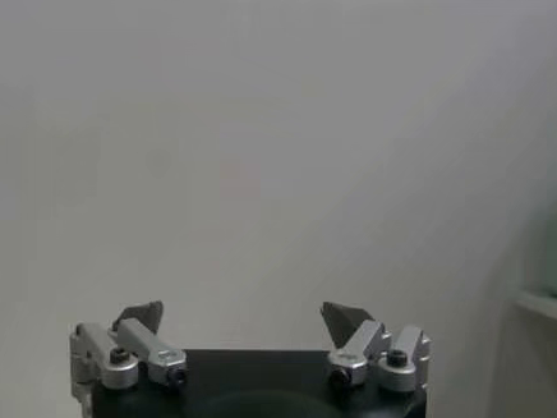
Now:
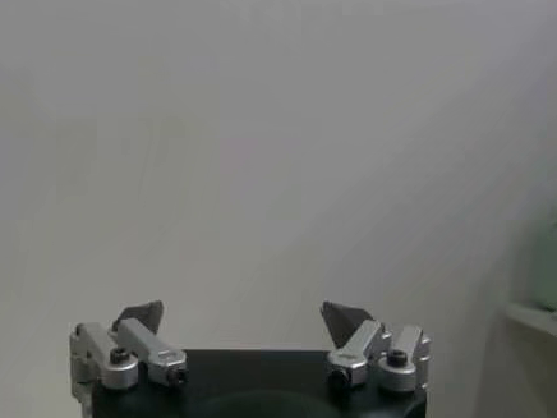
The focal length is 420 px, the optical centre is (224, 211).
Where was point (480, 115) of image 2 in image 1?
[484, 106]
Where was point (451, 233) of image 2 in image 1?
[460, 225]
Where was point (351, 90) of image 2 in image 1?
[353, 86]
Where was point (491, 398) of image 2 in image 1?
[507, 388]
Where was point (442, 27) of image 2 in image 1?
[442, 19]
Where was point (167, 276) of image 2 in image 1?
[178, 281]
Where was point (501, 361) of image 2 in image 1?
[515, 351]
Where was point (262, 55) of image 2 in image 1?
[262, 56]
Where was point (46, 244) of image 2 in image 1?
[57, 254]
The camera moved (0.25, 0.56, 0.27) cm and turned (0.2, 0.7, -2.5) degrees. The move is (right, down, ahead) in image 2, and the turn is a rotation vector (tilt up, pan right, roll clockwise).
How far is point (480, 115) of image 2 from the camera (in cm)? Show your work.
Same point in image 1: (484, 106)
Lens distortion: small
Corrected for the turn = (484, 106) rotated by (-0.2, -0.7, 2.5) degrees = (481, 120)
Parallax in y = 120 − 115 = 5 px, too small to triangulate
Depth ≈ 60.3 cm
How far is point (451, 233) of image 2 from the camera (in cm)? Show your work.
Same point in image 1: (460, 225)
Lens distortion: small
Corrected for the turn = (460, 225) rotated by (-0.2, -0.7, 2.5) degrees = (452, 236)
Parallax in y = 236 − 233 = 3 px, too small to triangulate
Depth ≈ 61.9 cm
